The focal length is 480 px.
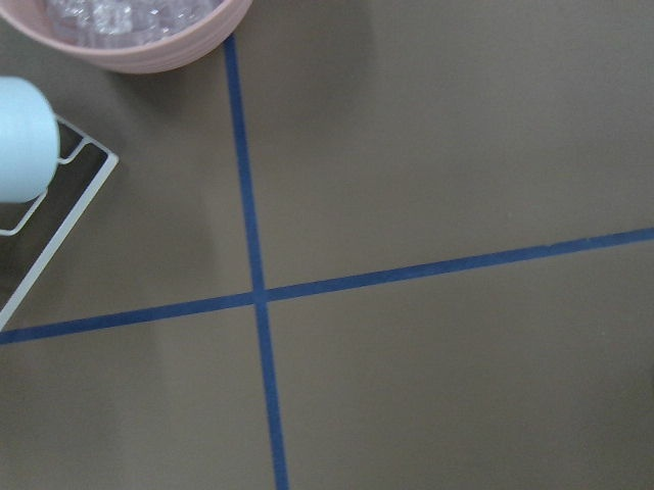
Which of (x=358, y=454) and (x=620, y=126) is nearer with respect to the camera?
(x=358, y=454)

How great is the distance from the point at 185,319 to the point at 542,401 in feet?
0.944

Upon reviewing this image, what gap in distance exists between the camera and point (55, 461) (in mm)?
361

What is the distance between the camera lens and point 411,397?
37.2cm

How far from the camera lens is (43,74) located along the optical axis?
0.385m

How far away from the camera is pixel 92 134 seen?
0.383 m

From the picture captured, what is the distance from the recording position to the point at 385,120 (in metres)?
0.390

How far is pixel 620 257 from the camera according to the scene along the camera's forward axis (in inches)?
15.15

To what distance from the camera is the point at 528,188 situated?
38.7cm

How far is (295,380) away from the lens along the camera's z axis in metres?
0.371

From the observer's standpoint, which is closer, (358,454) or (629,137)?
(358,454)

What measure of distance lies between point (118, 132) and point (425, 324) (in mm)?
291

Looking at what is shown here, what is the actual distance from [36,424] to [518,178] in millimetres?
426

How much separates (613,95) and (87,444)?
1.665 ft

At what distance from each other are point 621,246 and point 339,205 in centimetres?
23.2

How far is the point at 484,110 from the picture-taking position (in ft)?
1.286

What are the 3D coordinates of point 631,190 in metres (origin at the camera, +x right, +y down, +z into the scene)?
(0.249, -0.047, 0.390)

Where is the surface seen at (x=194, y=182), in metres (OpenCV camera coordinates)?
(-0.107, -0.053, 0.382)

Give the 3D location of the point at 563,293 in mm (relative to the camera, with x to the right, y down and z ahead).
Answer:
(189, 37, 381)

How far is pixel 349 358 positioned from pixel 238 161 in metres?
0.181
